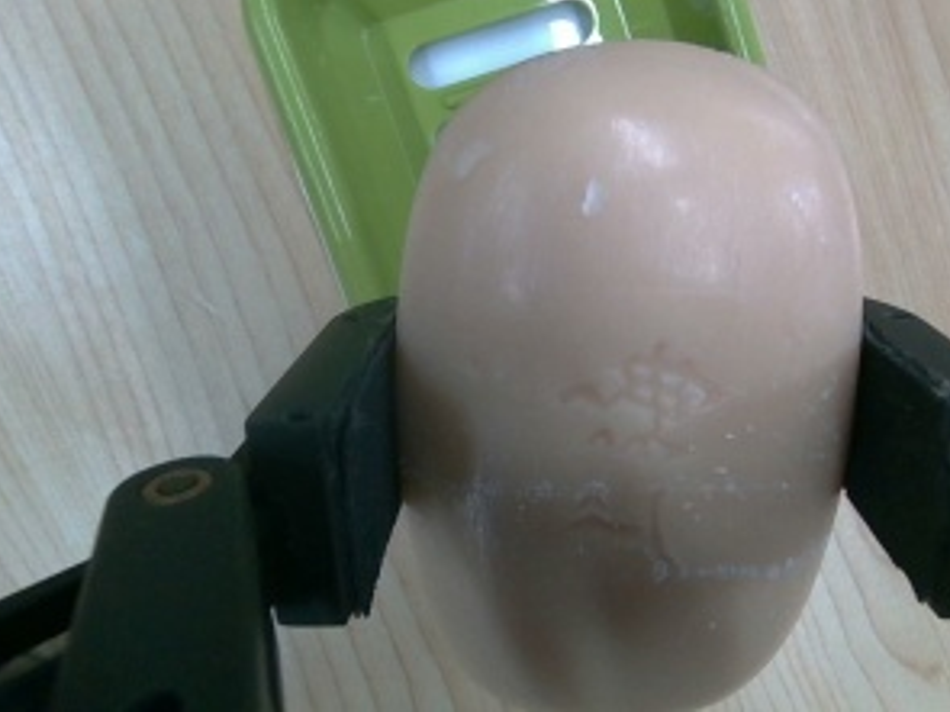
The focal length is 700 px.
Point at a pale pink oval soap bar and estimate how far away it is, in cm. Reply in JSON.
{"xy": [629, 288], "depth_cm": 7.3}
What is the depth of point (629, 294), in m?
0.073
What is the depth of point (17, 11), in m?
0.157
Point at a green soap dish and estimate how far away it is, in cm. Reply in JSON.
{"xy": [388, 20], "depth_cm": 15.2}
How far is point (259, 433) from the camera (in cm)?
6.7
